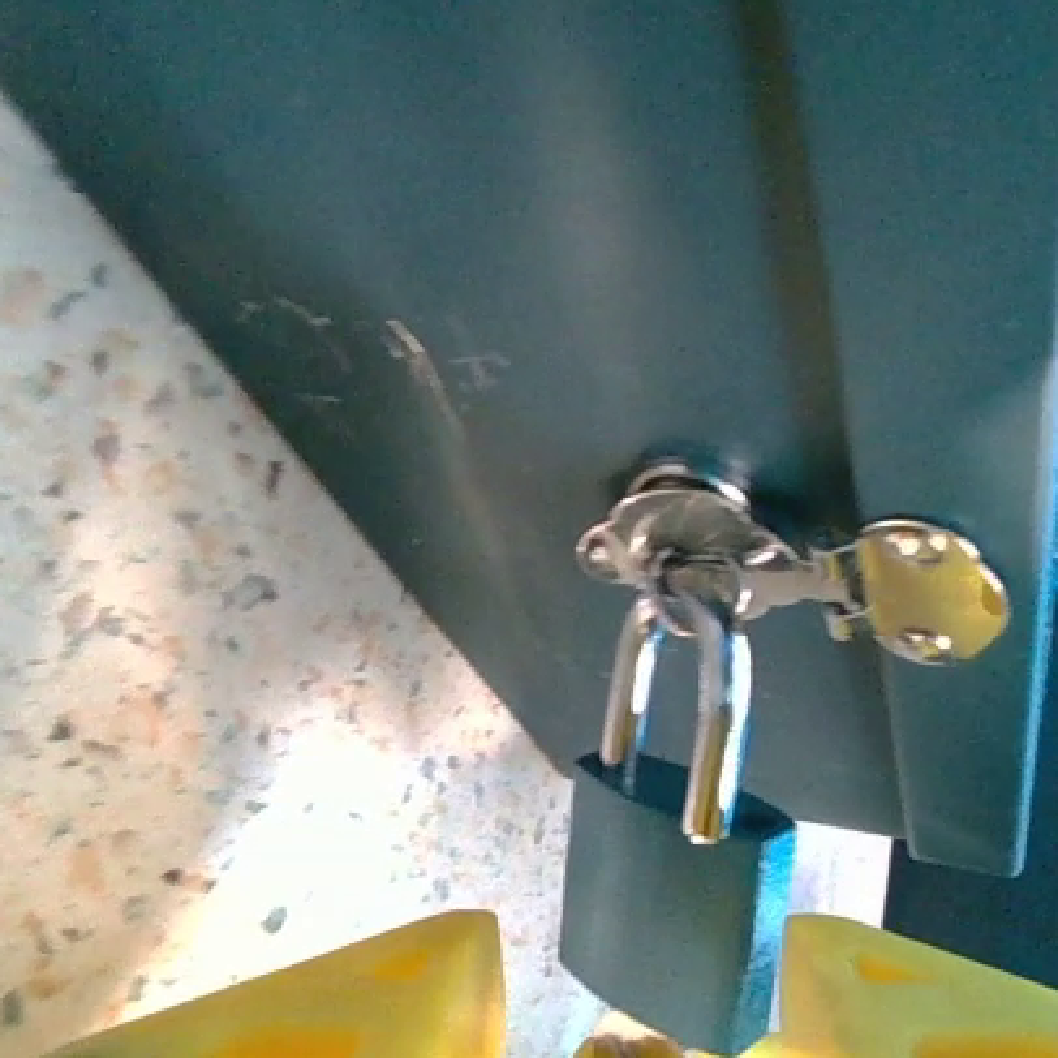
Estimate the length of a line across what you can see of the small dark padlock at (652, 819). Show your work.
True span ≈ 2.3 cm
Endpoints: (574, 810), (792, 835)
Apparent span = √((792 − 574)² + (835 − 810)²) = 219 px
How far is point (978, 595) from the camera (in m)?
0.087
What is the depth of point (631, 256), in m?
0.071
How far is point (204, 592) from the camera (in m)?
0.097
